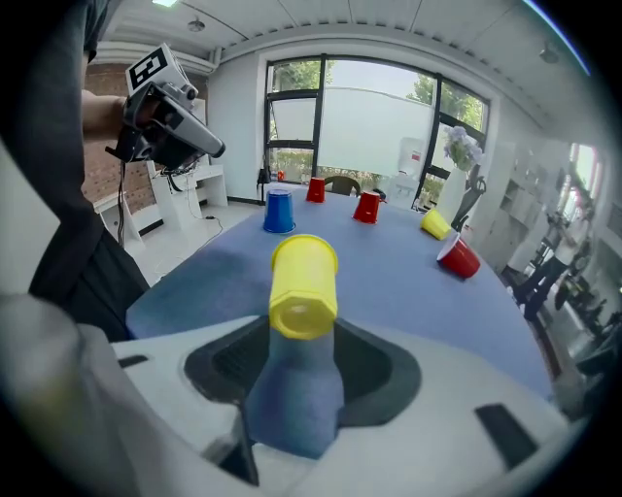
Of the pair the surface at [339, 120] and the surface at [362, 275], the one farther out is the surface at [339, 120].
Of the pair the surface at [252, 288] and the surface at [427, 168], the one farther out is the surface at [427, 168].
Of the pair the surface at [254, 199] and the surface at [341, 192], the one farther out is the surface at [254, 199].
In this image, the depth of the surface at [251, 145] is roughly 2.05 meters.
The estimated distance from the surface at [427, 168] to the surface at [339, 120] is 1.50 meters.
